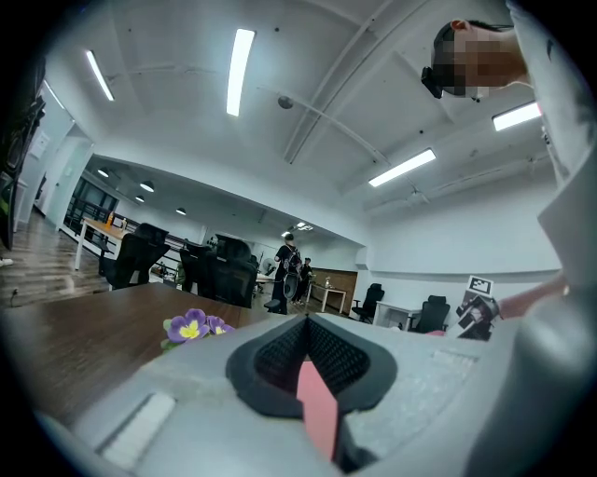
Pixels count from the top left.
**Question:** Compute the depth of the surface at column 280, row 218 in camera coordinates.
**Answer:** 16.1 feet

**Question:** Which is farther from the spot the photo was taken from, the surface at column 249, row 187 or the surface at column 340, row 308?
**Answer:** The surface at column 340, row 308

**Question:** Identify whichever of the surface at column 341, row 234 and the surface at column 316, row 233 lies farther from the camera.
**Answer:** The surface at column 316, row 233

**Question:** How far off is the surface at column 396, row 225 from the surface at column 395, row 163?
**Answer:** 5.1 feet

**Question:** Any idea how far the surface at column 340, row 308 is from the surface at column 316, row 233?
**Answer:** 10.2 feet

**Question:** I need the actual distance from the surface at column 341, row 234 to the surface at column 280, row 218, not the on-screen one.
**Answer:** 7.8 feet

**Question:** From the camera's point of view, which is nearer: the surface at column 395, row 163 or the surface at column 396, row 225?
**Answer:** The surface at column 395, row 163

